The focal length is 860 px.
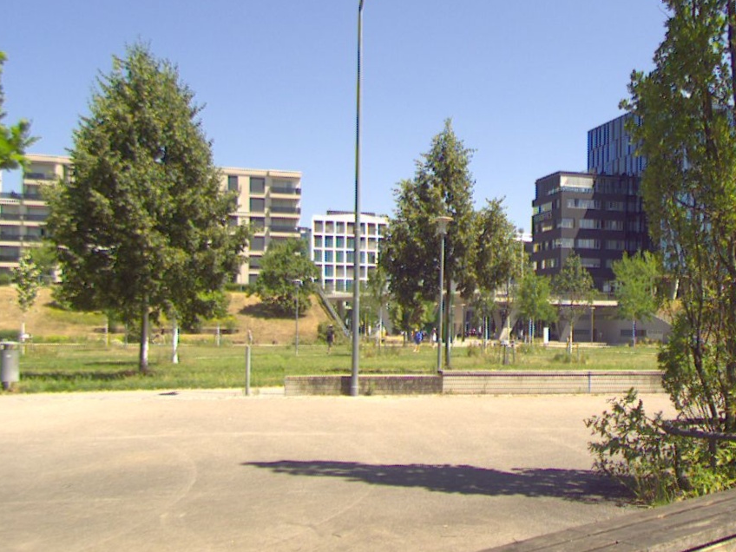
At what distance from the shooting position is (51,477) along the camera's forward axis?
8451 millimetres

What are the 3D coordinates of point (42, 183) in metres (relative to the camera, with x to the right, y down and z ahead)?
(-7.90, -2.15, 22.17)

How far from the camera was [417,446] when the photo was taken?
1013 cm

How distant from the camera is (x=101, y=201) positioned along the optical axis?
2082cm

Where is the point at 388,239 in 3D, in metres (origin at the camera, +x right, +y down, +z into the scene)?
(0.70, -1.13, 27.98)

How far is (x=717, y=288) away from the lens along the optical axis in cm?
698

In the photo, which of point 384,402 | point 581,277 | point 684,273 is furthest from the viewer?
point 581,277

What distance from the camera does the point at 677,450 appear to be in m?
7.64

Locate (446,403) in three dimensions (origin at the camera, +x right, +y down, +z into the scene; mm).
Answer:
(1356, 2092, 14583)

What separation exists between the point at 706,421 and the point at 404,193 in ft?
69.6

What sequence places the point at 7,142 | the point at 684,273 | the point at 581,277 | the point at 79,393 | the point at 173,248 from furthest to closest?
the point at 581,277 → the point at 173,248 → the point at 79,393 → the point at 684,273 → the point at 7,142

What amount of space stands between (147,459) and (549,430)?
5.21 m

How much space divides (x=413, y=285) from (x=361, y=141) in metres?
11.7

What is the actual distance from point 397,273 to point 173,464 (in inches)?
748

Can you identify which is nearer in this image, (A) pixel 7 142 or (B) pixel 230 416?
(A) pixel 7 142

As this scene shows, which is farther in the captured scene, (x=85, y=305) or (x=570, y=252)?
(x=570, y=252)

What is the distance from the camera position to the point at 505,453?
9578 mm

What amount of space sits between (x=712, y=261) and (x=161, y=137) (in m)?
16.7

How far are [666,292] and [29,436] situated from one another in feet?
26.6

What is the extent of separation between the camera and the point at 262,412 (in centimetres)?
1334

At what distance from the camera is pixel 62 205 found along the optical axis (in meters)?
21.7

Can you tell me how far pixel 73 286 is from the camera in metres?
21.9

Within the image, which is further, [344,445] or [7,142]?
[344,445]
